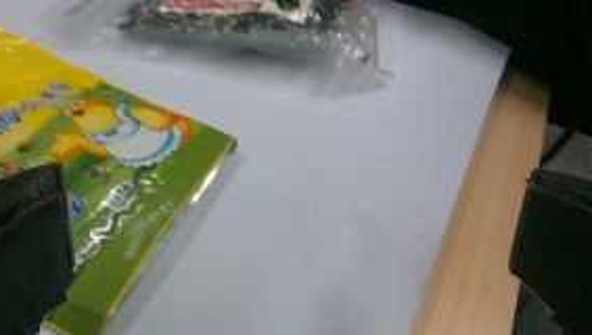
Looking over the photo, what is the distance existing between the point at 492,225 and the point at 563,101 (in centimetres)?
19.9

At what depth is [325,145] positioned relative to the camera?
0.280 meters

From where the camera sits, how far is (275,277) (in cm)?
20.8

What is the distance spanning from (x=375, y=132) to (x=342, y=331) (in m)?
0.141

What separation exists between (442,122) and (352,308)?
6.36 inches

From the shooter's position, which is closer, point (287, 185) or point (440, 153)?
point (287, 185)

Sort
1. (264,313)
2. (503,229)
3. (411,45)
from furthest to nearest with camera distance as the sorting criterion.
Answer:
(411,45) → (503,229) → (264,313)

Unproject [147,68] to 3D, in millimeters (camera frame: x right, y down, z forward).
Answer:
(-106, -71, 314)

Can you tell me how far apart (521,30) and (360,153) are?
8.22 inches

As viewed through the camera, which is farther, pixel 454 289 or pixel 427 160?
pixel 427 160

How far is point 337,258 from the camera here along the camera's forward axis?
0.726ft

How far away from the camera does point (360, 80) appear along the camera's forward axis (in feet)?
1.110

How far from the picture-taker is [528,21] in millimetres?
382

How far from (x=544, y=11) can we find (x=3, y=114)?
1.271 feet

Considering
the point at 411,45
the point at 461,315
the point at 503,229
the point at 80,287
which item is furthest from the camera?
the point at 411,45

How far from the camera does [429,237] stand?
0.240 metres

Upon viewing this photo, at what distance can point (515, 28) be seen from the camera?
1.285ft

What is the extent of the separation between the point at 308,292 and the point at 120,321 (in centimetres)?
8.2

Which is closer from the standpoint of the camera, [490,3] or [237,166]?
[237,166]

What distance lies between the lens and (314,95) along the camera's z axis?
1.040 feet

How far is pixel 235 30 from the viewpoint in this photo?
1.040 feet

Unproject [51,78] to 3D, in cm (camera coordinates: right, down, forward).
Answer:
(-15.2, -5.5, 26.7)

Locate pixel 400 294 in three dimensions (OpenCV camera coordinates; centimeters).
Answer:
(4.7, 5.8, 21.2)
